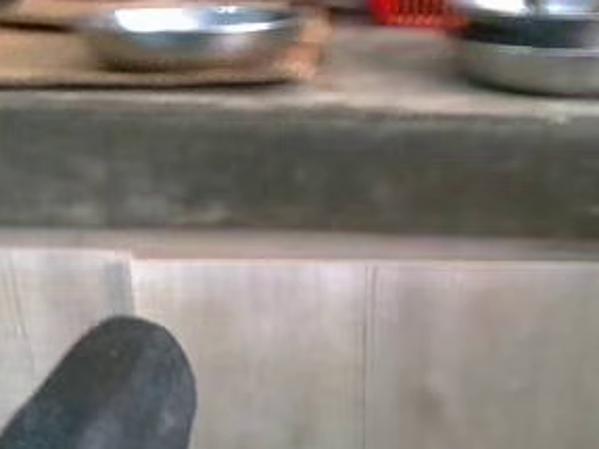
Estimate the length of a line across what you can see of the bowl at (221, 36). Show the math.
Physical span ≈ 13.3 cm
Edge pixels: (86, 41), (299, 34)
Apparent span = √((299 − 86)² + (41 − 34)²) = 213 px
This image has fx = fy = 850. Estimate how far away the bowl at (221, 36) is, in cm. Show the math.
Depth = focal length × physical span ÷ apparent span = 850 × 13.3 ÷ 213 = 53.1 cm
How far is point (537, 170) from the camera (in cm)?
50.6
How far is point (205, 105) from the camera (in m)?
0.499
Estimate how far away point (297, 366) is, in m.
0.570
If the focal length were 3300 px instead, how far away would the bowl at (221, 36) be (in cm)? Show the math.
Depth = focal length × physical span ÷ apparent span = 3300 × 13.3 ÷ 213 = 206.1 cm
